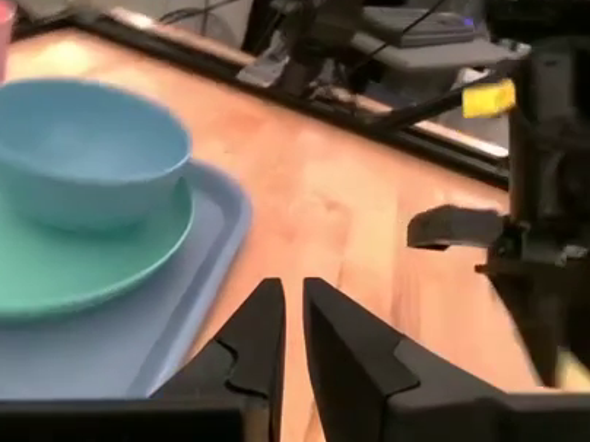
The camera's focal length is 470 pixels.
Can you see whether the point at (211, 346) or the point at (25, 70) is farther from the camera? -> point at (25, 70)
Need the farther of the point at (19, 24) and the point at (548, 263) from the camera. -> point at (19, 24)
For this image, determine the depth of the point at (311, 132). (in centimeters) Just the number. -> 65.6
